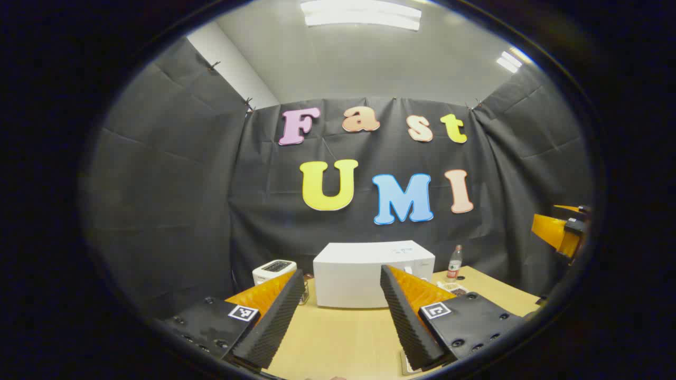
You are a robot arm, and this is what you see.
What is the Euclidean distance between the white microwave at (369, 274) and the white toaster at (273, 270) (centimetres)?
40.1 cm
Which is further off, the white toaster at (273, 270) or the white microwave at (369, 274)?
the white toaster
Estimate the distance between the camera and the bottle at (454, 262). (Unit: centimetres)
61.5 cm
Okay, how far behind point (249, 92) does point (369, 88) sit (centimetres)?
47.0 cm
